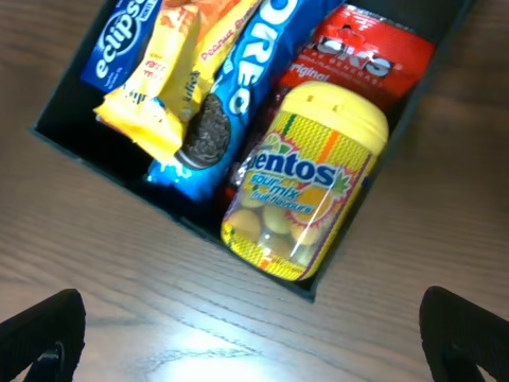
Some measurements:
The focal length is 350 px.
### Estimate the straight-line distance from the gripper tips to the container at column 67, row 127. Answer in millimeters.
196

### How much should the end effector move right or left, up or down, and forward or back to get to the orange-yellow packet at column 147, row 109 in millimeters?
left: 55, up: 33, forward: 116

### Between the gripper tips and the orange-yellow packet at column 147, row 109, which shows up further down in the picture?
the gripper tips

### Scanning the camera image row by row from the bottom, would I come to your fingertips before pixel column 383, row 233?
yes

